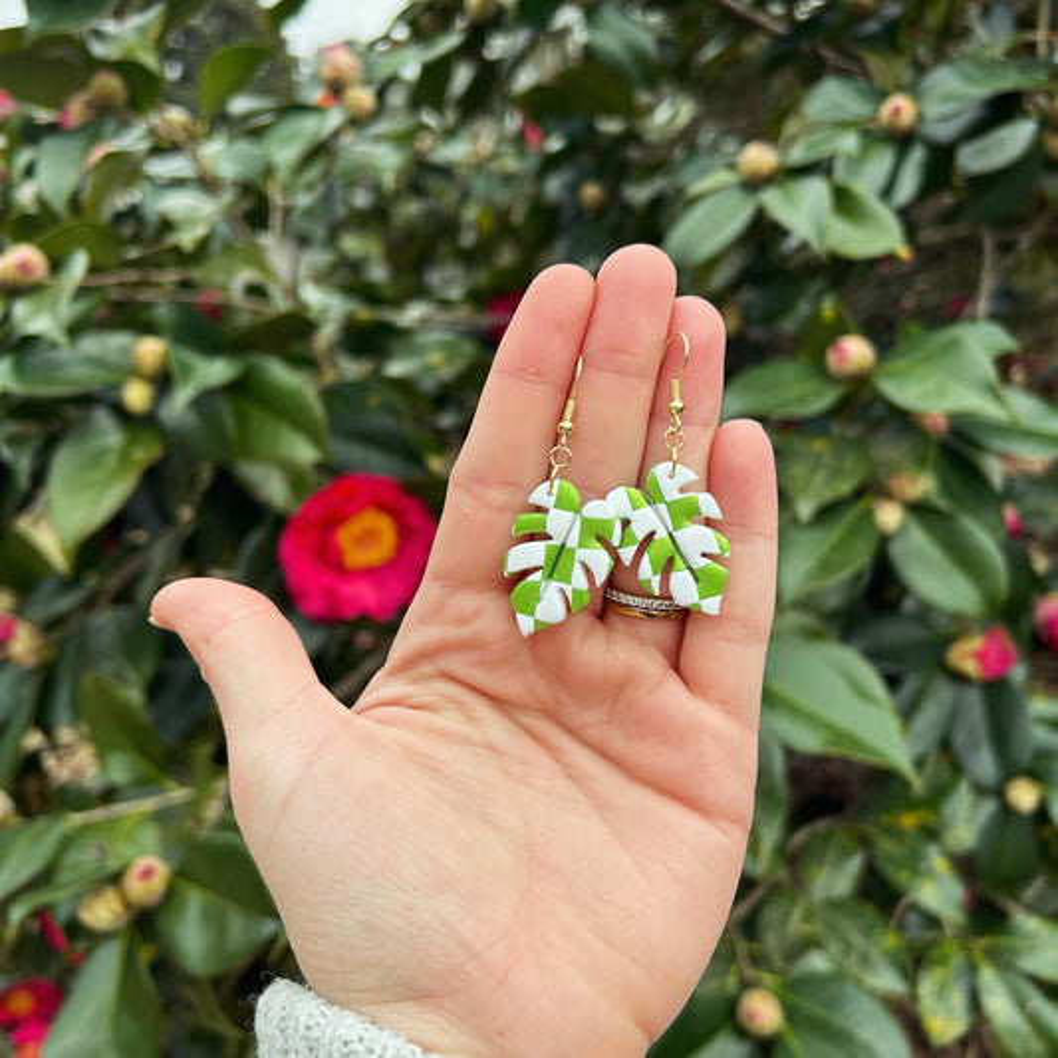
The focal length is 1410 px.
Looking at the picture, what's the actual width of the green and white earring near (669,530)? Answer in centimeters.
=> 2.2
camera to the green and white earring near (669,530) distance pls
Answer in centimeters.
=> 30.9
